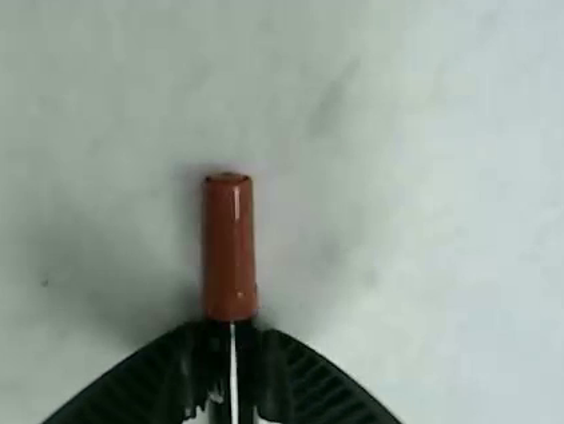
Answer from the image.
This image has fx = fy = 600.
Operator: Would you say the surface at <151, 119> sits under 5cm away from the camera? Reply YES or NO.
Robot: NO
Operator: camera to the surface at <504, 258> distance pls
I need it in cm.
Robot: 14.3cm
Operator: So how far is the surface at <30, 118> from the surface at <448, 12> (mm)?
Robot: 83mm
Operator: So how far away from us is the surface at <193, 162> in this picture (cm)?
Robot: 12.4cm
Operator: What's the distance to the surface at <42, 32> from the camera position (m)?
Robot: 0.111m
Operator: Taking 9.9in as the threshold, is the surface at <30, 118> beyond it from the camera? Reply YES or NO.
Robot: NO
